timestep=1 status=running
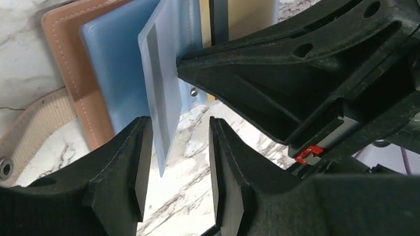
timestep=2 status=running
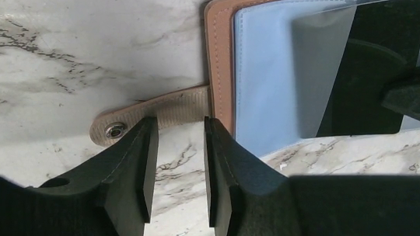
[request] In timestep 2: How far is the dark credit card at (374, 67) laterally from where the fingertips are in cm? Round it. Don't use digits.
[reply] nine centimetres to the right
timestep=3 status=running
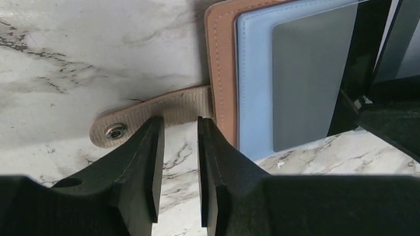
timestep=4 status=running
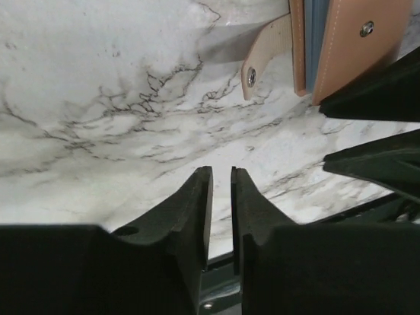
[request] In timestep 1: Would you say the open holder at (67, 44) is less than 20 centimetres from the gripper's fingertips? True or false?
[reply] true
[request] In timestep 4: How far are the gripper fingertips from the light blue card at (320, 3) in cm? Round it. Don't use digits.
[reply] ten centimetres
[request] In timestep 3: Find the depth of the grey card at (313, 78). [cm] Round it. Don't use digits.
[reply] fifteen centimetres
